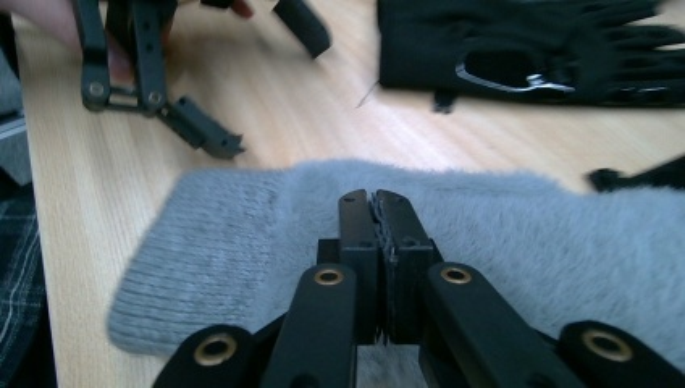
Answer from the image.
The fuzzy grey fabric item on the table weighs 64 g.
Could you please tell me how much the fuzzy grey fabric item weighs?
64 g
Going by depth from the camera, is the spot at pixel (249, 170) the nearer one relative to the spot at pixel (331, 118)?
yes
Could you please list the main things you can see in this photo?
Fuzzy grey knit item, black glove, black gripper parts, wooden table, part of a hand
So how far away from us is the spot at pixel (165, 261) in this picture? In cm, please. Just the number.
15.0
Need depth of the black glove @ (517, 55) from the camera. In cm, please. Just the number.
20.6
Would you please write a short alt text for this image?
A black gripper reaches over a soft grey knit item on a light wooden table.
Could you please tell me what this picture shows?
It shows a close-up view past a black gripper's closed jaws of a tabletop with fuzzy grey fabric, a black glove, and a hand near another black jointed mechanism.
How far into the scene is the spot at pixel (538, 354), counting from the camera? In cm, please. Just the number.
5.0
